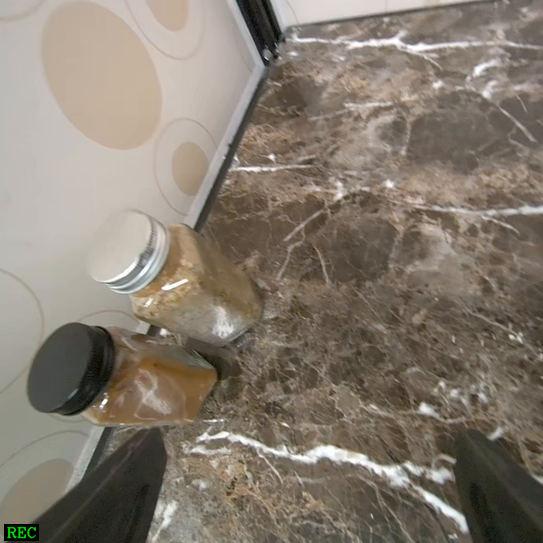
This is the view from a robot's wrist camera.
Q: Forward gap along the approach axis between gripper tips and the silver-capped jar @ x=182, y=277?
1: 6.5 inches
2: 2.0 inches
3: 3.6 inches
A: 3
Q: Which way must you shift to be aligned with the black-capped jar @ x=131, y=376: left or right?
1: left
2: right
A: 1
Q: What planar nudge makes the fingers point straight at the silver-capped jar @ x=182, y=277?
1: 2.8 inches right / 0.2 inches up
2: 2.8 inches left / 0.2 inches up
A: 2
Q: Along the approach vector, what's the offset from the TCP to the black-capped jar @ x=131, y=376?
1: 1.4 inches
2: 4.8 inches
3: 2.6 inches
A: 3
